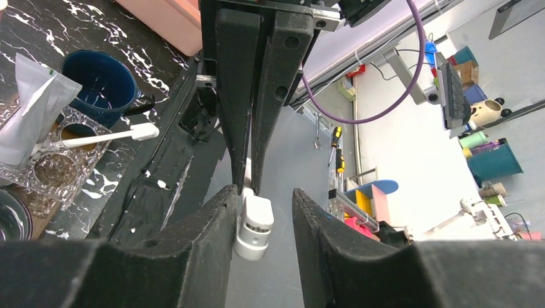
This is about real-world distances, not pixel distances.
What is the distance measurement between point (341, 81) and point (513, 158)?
198.9cm

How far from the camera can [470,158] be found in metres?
2.285

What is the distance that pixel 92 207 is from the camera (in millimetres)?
388

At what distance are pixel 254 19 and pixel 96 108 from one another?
270 mm

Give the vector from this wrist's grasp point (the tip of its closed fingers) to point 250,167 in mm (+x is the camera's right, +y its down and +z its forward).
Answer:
(-10, -10, 54)

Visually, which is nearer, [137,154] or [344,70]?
[137,154]

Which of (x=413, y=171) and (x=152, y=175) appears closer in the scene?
(x=152, y=175)

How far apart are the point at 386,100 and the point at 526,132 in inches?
52.01

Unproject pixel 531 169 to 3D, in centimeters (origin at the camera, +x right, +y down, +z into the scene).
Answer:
(200.7, 9.9, 208.8)

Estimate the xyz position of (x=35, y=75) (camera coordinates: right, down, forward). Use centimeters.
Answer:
(-20.0, -7.0, 23.7)

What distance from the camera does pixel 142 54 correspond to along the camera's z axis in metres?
0.550

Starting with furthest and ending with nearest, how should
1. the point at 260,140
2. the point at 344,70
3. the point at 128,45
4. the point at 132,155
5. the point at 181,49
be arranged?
the point at 344,70 > the point at 181,49 > the point at 128,45 > the point at 132,155 > the point at 260,140

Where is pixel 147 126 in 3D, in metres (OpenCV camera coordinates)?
(-0.142, -0.035, 0.327)

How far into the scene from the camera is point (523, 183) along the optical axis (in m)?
2.079

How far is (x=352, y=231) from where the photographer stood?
3.30 inches

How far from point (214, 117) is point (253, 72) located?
1.532ft

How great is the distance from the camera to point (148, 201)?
452 mm

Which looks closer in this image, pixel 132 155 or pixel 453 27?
pixel 132 155

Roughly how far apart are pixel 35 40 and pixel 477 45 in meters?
3.717

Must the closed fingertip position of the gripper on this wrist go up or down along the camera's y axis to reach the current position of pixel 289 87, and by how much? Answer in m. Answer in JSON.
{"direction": "up", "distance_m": 0.060}

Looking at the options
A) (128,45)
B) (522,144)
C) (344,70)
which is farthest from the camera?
(522,144)

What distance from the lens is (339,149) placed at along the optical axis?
3.236 feet

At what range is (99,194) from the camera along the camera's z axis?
400mm

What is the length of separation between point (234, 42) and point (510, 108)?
10.224ft

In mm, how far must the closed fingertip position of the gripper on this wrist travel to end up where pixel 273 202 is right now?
520

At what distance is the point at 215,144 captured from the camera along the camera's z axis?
59.9cm

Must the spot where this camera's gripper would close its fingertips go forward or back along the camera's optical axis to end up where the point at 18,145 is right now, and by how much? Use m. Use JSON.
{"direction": "forward", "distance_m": 0.088}
